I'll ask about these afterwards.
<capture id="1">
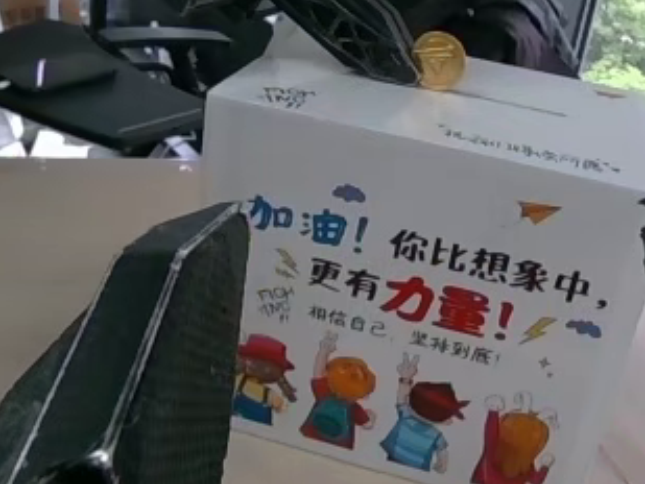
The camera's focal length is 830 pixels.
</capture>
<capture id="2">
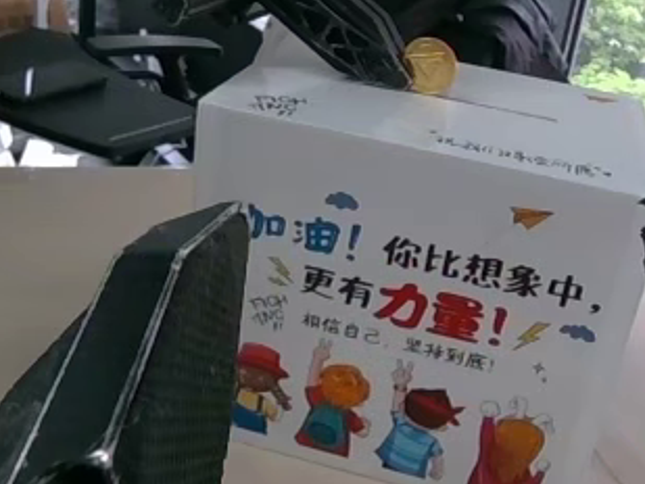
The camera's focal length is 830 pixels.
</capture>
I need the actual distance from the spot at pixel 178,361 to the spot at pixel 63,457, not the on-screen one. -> 1.6 cm.
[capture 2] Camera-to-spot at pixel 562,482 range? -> 31.8 cm.
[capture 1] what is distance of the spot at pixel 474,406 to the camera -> 31.9 cm.
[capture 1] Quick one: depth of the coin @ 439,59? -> 34.0 cm.
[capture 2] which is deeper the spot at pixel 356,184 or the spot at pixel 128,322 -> The spot at pixel 356,184.
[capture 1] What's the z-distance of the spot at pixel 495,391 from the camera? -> 31.3 cm.
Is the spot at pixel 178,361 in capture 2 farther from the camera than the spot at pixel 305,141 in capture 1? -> No.
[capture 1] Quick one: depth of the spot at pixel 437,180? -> 29.0 cm.
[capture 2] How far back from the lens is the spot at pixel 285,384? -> 34.2 cm.
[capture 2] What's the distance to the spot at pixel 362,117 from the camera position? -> 30.8 cm.
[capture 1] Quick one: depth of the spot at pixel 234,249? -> 10.1 cm.
